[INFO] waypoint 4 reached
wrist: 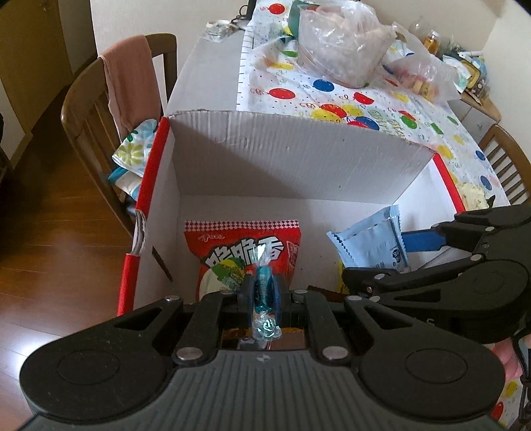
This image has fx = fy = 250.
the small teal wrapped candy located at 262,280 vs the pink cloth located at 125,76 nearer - The small teal wrapped candy.
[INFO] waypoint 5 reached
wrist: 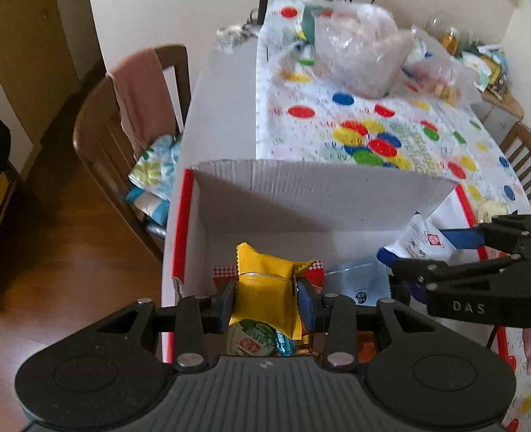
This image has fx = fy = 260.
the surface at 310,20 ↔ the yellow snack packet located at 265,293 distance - 66.3 cm.
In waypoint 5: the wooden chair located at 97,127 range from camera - 39.7 cm.
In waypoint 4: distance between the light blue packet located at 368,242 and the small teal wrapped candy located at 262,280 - 9.2 cm.
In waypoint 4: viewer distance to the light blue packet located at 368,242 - 17.6 cm.
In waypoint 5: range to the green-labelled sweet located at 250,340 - 16.4 cm.
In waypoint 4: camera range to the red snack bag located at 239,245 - 18.5 cm.
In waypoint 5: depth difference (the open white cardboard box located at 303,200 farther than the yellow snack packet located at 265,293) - 10.6 cm.
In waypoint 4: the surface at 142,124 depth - 55.4 cm.
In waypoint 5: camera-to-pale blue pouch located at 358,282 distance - 22.4 cm.
